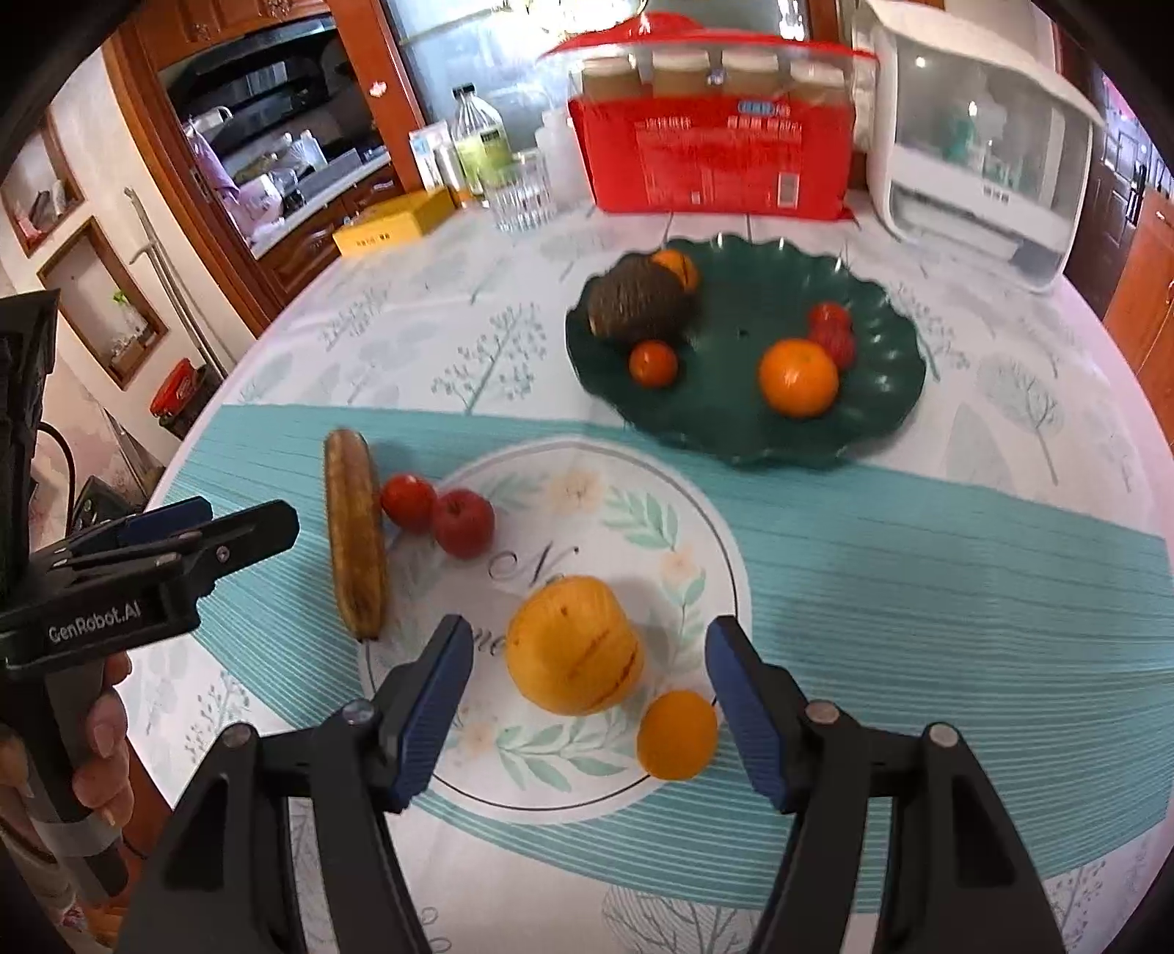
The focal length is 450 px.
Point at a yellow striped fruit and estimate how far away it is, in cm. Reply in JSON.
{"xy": [574, 646], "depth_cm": 14.8}
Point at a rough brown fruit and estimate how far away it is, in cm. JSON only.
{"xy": [639, 308], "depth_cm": 24.3}
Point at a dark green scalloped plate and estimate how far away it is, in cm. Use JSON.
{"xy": [874, 411], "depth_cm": 21.0}
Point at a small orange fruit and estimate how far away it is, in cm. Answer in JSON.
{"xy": [677, 734], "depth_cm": 14.5}
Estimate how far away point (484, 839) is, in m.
0.155
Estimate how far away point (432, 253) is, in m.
0.472
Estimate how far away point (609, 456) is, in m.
0.250
